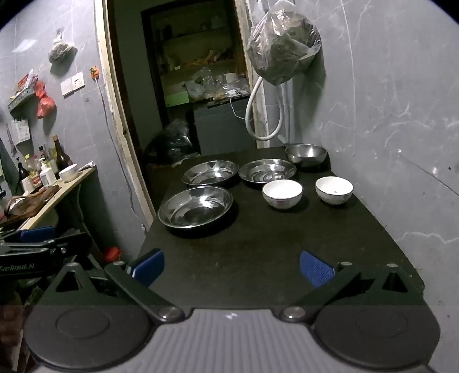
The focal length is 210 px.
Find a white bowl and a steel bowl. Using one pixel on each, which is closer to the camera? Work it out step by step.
White bowl: at (337, 189), depth ~ 43.8 cm
Steel bowl: at (198, 206), depth ~ 48.5 cm
Depths: 43.8 < 48.5
Closer: white bowl
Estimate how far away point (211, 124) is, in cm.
136.2
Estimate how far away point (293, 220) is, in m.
0.41
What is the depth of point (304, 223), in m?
0.40
